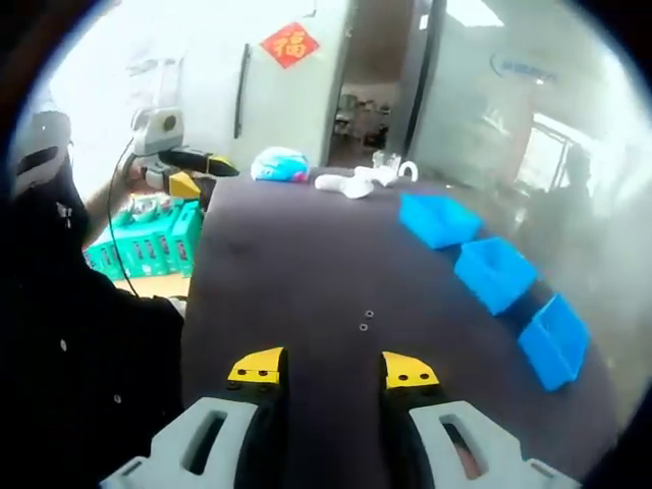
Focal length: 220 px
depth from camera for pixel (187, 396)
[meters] 0.114 m.
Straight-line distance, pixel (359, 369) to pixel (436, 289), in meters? 0.165 m.
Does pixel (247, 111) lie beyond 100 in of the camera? No.
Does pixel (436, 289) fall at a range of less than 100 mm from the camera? No.
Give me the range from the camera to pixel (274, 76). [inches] 44.6 in.
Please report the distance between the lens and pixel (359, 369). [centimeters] 17.3 cm.
